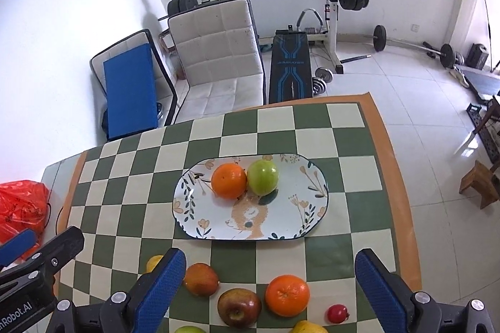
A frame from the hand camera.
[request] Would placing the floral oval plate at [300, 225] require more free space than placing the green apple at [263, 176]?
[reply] yes
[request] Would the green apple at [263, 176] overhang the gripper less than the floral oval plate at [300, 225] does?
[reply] yes
